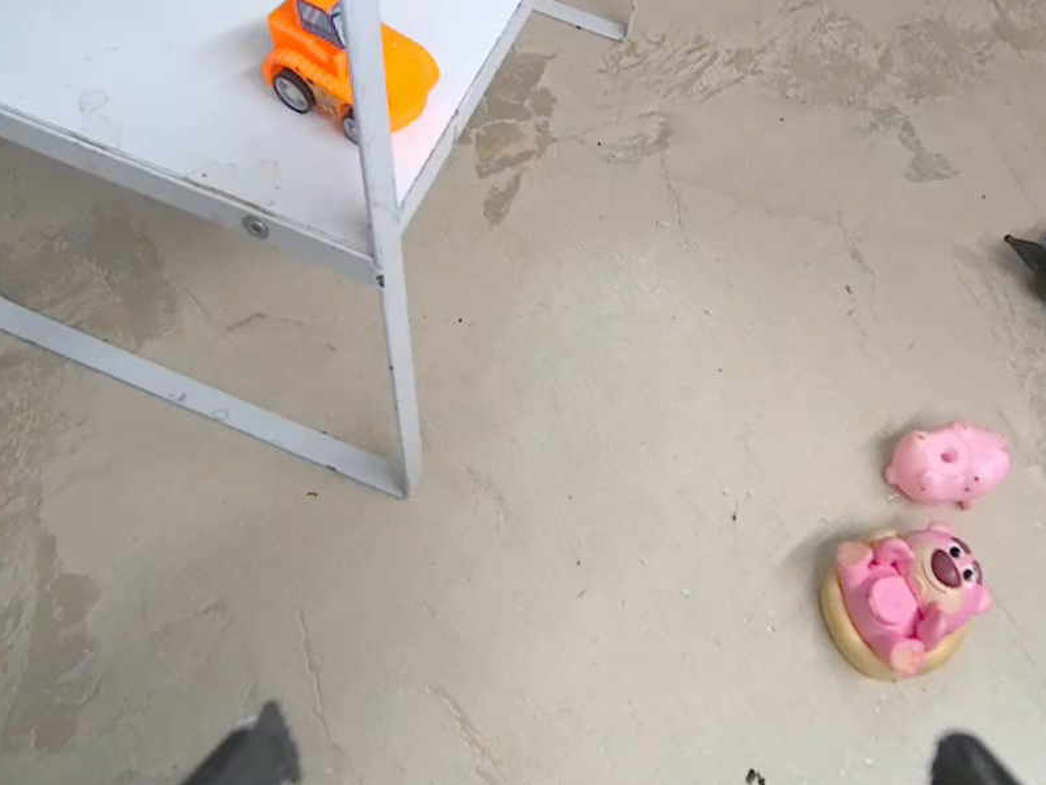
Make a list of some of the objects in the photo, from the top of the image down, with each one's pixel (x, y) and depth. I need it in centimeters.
1. pink bear toy: [961, 463], 38.0 cm
2. pink bear toy: [894, 606], 33.8 cm

